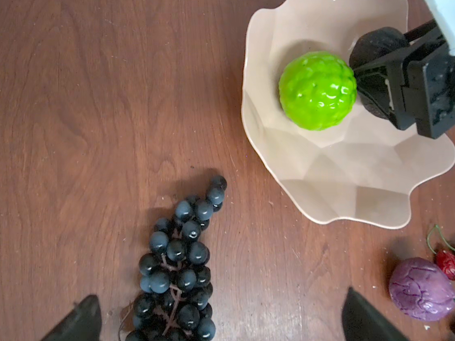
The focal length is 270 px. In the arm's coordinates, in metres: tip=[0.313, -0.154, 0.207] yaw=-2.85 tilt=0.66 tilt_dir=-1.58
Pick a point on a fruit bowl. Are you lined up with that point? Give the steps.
Fruit bowl: at (348, 171)
Spot straight below the gripper: (181, 238)
Gap right in the picture: about 0.179 m
Gap up in the picture: about 0.060 m
Picture right, in the arm's axes = (cos(yaw), sin(yaw)) = (cos(-2.85), sin(-2.85)) = (-0.958, -0.287)
Picture up, in the arm's axes = (-sin(yaw), cos(yaw)) = (0.287, -0.958)
Move = gap right * picture right + gap up * picture up = 0.179 * (-0.958, -0.287) + 0.060 * (0.287, -0.958) = (-0.154, -0.109) m
New position = tip + move = (0.313, -0.154) + (-0.154, -0.109) = (0.159, -0.263) m
Length of the move = sqrt((-0.154)^2 + (-0.109)^2) = 0.189 m
Lined up (within 0.02 m)? 0.189 >= 0.02, so no
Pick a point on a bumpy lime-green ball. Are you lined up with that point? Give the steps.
Bumpy lime-green ball: at (318, 92)
Spot straight below the gripper: (181, 238)
Gap right in the picture: about 0.130 m
Gap up in the picture: about 0.131 m
Picture right, in the arm's axes = (cos(yaw), sin(yaw)) = (cos(-2.85), sin(-2.85)) = (-0.958, -0.287)
Picture up, in the arm's axes = (-sin(yaw), cos(yaw)) = (0.287, -0.958)
Move = gap right * picture right + gap up * picture up = 0.130 * (-0.958, -0.287) + 0.131 * (0.287, -0.958) = (-0.087, -0.163) m
New position = tip + move = (0.313, -0.154) + (-0.087, -0.163) = (0.226, -0.317) m
Length of the move = sqrt((-0.087)^2 + (-0.163)^2) = 0.185 m
Lined up (within 0.02 m)? 0.185 >= 0.02, so no
